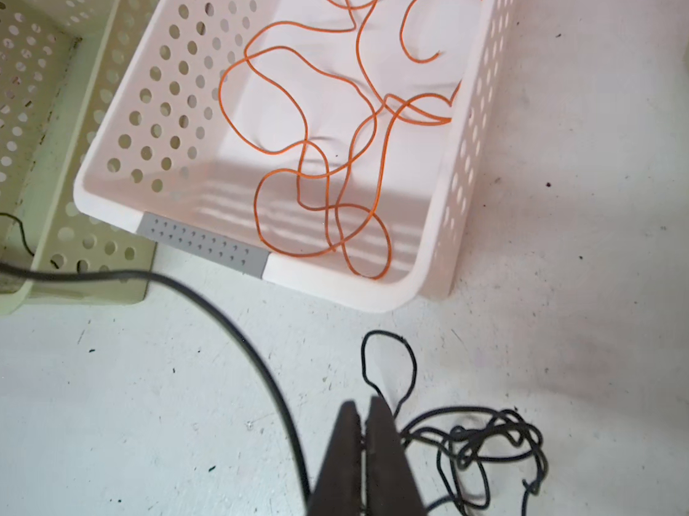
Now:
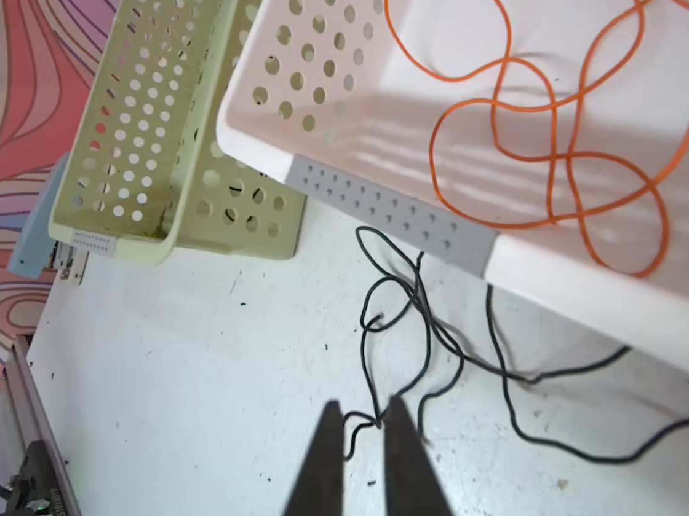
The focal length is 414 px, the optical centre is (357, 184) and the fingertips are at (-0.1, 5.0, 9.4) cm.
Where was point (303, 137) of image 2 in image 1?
[152, 198]
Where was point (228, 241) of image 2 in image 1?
[81, 289]
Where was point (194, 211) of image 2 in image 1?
[49, 264]
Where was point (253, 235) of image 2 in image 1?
[105, 282]
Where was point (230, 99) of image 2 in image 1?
[87, 168]
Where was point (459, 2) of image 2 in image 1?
[275, 100]
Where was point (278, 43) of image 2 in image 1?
[131, 125]
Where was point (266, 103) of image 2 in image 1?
[119, 171]
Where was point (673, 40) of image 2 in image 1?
[390, 134]
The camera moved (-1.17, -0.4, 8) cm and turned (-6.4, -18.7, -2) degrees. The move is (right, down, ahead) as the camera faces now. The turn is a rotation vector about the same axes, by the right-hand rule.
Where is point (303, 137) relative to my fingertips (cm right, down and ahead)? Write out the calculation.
Match in image 1: (152, 198)
Lens distortion: small, but non-square pixels can throw off triangulation
Depth by eye: about 21.5 cm
Right of the camera = (x - centre x) * depth / focal length = (303 - 357) * 21.5 / 414 = -2.8 cm
Down from the camera = (y - centre y) * depth / focal length = (137 - 184) * 21.5 / 414 = -2.4 cm
From the fingertips = (right, down, depth) - fingertips = (-2.8, -2.4, 21.5) - (-0.1, 5.0, 9.4) = (-2.7, -7.4, 12.1) cm
Between the fingers? no
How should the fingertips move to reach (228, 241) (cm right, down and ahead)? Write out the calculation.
Match in image 1: (81, 289)
Lens distortion: small
Without the rotation = (81, 289) rotated by (6.4, 18.7, 2) degrees = (247, 224)
Disparity in x = 247 - 228 = 19 px
Pixels from centre = 247 - 357 = -110 px
Depth = (focal length * move right - pixels from centre * move ahead) / disparity = (414 * (-1.17) - (-110) * 8) / 19 = (-484.38 - (-880)) / 19 = 395.62 / 19 = 20.8 cm
Right of the camera: about -6.5 cm
Down from the camera: about 2.7 cm
From the fingertips = (right, down, depth) - fingertips = (-6.5, 2.7, 20.8) - (-0.1, 5.0, 9.4) = (-6.4, -2.3, 11.4) cm
Between the fingers? no
